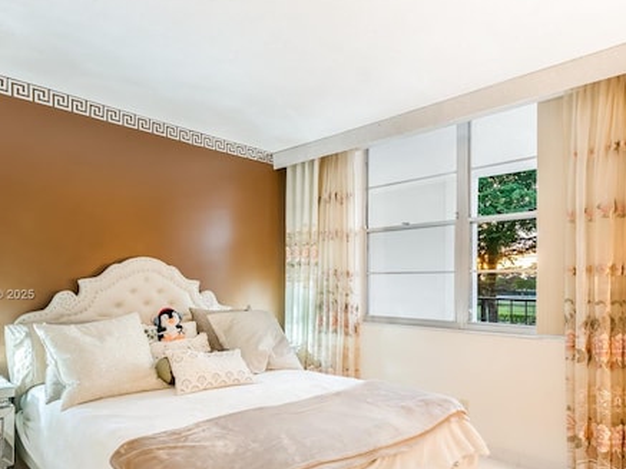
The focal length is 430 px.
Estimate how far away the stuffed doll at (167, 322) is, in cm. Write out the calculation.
Edge pixels: (169, 307), (169, 341)
Real size ≈ 24.6 cm
Size in the image = 341 - 307 = 34 px
Depth = focal length × real size / size in the image = 430 × 24.6 / 34 = 311.1 cm
